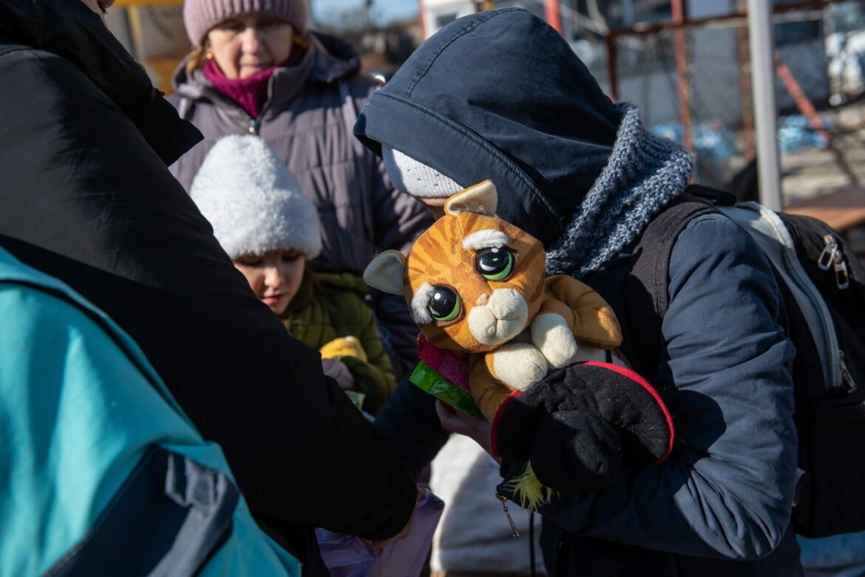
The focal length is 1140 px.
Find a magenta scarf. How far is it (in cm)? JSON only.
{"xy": [248, 85], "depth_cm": 180.1}
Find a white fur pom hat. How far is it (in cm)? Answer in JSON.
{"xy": [253, 200], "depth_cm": 162.2}
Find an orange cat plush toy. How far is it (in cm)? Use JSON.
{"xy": [528, 343], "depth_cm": 113.2}
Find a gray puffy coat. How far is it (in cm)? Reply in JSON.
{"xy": [320, 159], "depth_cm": 179.6}
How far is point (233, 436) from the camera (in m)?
0.989
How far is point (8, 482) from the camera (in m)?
0.865
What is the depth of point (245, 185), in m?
1.633
